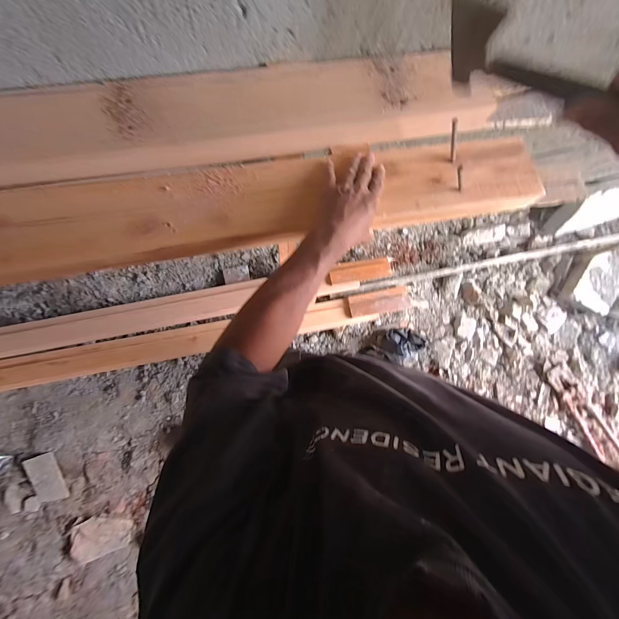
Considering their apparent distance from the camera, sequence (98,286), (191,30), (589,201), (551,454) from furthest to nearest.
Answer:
(589,201)
(98,286)
(191,30)
(551,454)

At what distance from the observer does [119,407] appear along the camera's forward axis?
3.981ft

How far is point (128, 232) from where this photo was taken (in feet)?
1.215

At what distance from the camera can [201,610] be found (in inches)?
6.28

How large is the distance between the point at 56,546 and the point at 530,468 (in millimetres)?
1748

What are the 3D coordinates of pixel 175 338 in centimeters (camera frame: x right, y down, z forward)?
(-56.3, 12.1, 122.1)

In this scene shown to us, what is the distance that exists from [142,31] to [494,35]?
1.250ft

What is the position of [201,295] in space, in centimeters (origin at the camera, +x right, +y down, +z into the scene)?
(-44.9, -5.8, 120.0)

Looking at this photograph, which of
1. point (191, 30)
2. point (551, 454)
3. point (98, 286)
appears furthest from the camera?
point (98, 286)

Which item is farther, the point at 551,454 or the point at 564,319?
the point at 564,319

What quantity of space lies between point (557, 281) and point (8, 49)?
1.869m

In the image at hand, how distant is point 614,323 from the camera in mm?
1365

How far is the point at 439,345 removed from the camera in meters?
1.320

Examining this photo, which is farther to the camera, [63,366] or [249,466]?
[63,366]

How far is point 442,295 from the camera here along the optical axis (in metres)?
1.361

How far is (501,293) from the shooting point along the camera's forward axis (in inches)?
54.79

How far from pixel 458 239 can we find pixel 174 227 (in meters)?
1.333

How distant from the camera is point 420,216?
0.428m

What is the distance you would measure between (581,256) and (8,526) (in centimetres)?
271.6

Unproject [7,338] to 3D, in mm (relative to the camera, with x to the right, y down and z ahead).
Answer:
(-1188, 114, 1141)

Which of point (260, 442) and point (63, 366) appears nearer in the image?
point (260, 442)

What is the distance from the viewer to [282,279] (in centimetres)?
33.6

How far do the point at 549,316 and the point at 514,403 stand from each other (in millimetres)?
452
